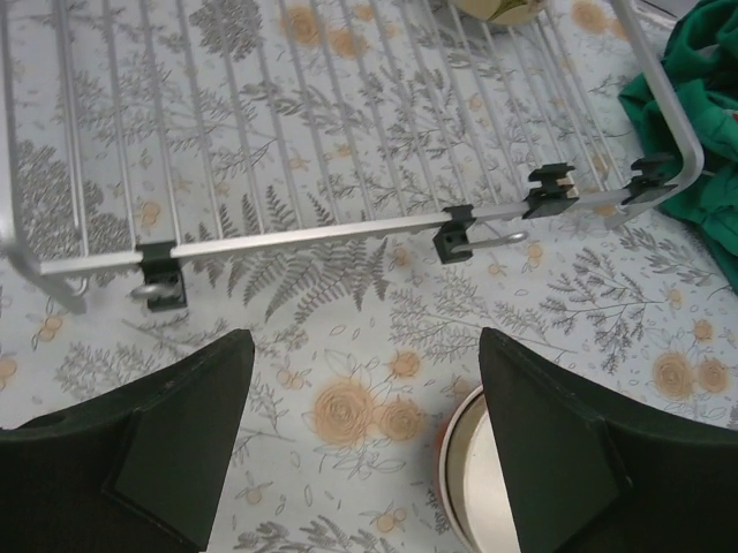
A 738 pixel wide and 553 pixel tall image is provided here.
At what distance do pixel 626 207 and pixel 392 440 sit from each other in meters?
0.255

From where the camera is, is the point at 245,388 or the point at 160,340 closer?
the point at 245,388

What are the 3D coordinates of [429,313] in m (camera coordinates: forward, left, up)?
(0.342, -0.045, -0.024)

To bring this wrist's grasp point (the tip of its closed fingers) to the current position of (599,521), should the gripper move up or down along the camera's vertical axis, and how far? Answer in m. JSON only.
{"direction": "down", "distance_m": 0.019}

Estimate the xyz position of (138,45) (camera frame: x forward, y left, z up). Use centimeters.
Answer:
(34.2, 17.6, 18.1)

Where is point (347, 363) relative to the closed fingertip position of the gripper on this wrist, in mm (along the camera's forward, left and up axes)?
(171, 14, -39)

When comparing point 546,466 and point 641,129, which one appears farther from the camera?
point 641,129

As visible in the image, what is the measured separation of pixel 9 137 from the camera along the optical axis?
0.202 meters

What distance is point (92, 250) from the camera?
11.87 inches

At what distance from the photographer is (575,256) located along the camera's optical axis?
0.382 m

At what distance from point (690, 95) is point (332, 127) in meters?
0.286

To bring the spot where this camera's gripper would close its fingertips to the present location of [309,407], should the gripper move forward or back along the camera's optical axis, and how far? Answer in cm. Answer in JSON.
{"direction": "forward", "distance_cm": 15.9}

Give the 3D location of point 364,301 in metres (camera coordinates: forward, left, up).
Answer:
(0.333, 0.003, -0.014)

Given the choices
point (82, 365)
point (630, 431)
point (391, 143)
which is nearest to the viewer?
point (630, 431)

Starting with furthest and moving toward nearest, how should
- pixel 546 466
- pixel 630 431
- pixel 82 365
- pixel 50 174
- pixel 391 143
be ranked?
pixel 391 143
pixel 50 174
pixel 82 365
pixel 546 466
pixel 630 431

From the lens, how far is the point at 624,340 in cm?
37.3

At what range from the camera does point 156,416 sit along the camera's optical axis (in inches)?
3.26

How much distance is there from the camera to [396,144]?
0.369 metres

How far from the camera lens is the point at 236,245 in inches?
9.32

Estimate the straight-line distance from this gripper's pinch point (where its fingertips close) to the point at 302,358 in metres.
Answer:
0.175

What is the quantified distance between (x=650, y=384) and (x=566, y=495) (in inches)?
13.73

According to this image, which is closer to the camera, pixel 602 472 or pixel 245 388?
pixel 602 472

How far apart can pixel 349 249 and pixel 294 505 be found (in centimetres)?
17.9

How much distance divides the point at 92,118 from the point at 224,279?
0.498 feet

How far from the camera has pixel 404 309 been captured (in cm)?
33.8

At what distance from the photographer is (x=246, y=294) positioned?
31.6cm

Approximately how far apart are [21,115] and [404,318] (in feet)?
0.999
